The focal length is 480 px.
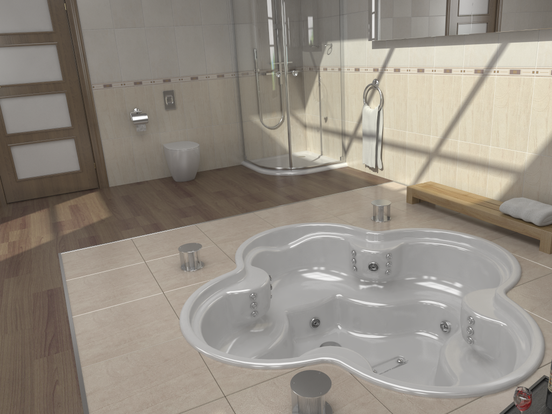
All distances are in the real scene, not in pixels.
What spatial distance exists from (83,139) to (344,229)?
2940 mm

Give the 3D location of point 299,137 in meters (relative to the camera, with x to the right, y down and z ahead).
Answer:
(0.25, -0.73, 5.00)

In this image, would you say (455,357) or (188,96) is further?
(188,96)

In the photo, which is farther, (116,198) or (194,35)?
(194,35)

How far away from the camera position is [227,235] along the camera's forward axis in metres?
3.53

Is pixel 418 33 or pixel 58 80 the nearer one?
pixel 418 33

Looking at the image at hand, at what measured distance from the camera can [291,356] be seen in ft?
10.1

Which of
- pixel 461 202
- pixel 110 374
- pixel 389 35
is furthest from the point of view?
pixel 389 35

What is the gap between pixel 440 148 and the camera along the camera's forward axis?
4.01 metres

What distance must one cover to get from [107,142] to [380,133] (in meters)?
2.78

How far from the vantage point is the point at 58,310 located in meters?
2.62

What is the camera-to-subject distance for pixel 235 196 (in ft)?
14.7

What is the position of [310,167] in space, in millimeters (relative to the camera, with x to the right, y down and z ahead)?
(373, -419, 5129)

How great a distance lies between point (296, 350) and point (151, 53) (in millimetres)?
3404

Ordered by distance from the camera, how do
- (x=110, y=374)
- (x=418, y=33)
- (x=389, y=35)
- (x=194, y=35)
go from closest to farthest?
(x=110, y=374) → (x=418, y=33) → (x=389, y=35) → (x=194, y=35)

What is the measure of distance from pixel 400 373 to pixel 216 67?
12.3 ft

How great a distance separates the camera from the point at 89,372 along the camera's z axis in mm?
2084

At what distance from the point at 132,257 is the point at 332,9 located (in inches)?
125

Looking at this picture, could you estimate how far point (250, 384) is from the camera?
1940 mm

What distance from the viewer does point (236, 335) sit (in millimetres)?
2885

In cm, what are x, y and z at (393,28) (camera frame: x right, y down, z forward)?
(101, -153, 411)

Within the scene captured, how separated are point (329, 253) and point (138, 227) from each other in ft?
5.01

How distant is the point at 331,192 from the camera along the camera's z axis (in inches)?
173
